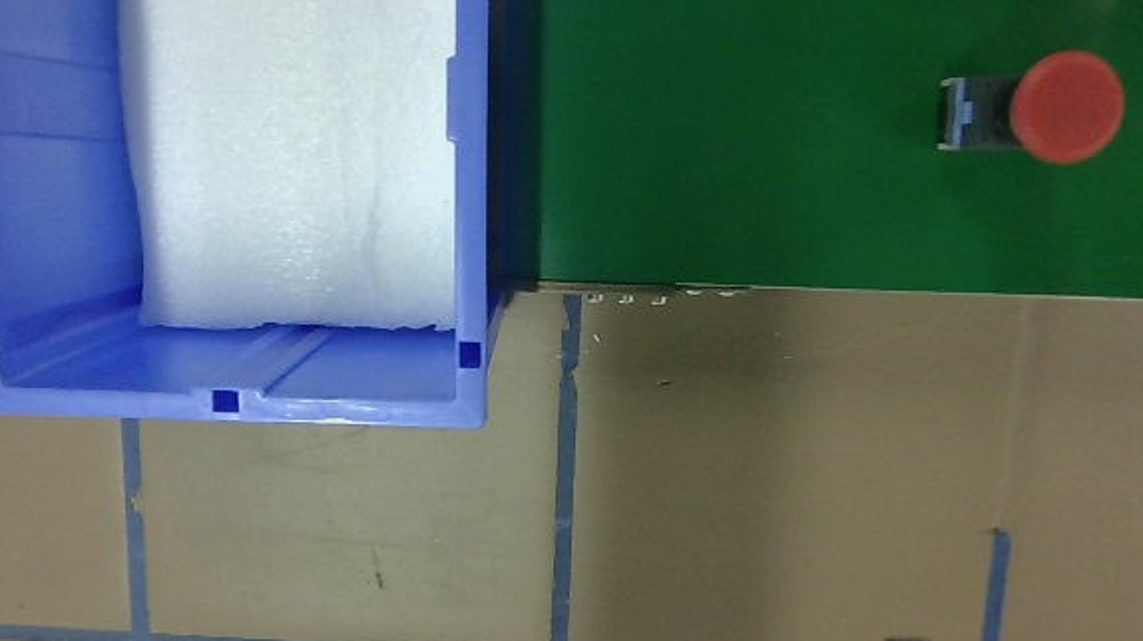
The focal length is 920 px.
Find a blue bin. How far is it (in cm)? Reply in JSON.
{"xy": [46, 208], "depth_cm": 38.8}
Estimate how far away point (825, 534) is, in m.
0.51
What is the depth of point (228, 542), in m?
0.52
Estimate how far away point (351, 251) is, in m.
0.45
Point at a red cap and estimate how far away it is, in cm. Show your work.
Location: (1068, 102)
Endpoints: (1030, 70), (1107, 146)
Span in pixels = √((1107 − 1030)² + (146 − 70)²) = 108 px
Actual span ≈ 4.0 cm
Distance from the camera = focal length × actual span / span in pixels = 920 × 4.0 / 108 = 34.1 cm
